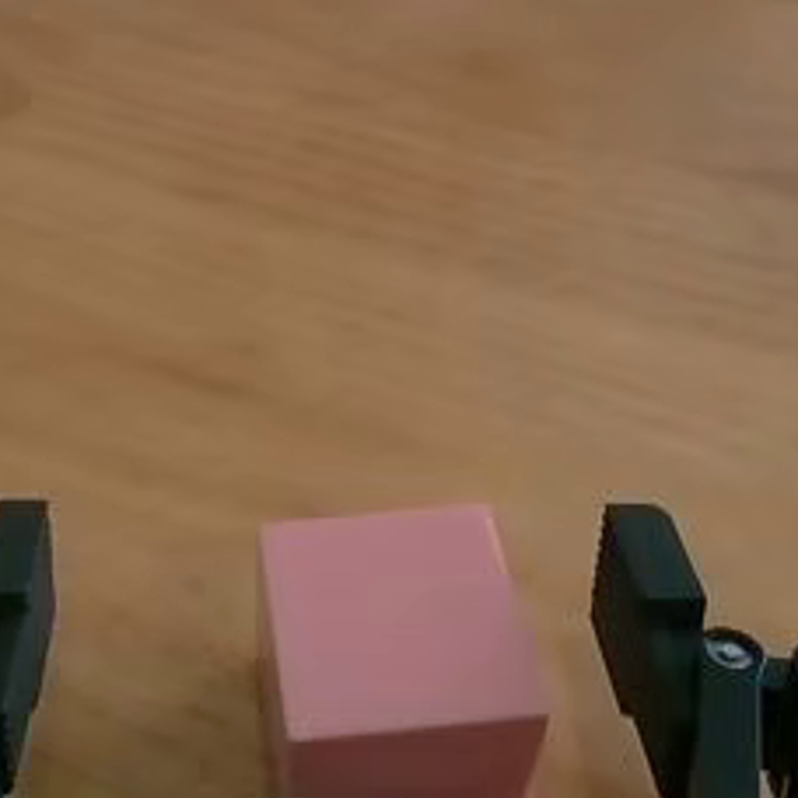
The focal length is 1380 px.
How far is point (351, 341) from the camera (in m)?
0.242
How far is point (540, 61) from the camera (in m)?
0.310
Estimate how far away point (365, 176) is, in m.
0.278
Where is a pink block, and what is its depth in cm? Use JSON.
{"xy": [407, 673], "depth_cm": 15.9}
